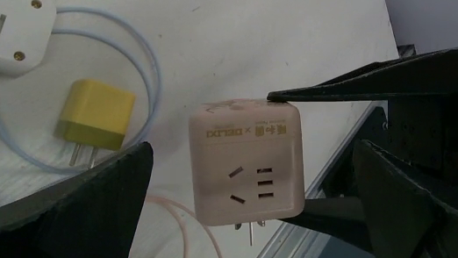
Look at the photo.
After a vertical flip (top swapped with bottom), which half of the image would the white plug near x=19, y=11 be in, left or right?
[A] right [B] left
[B]
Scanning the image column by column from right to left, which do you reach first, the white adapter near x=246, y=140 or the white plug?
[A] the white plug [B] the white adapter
[B]
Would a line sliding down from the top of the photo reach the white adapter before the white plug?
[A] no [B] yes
[A]
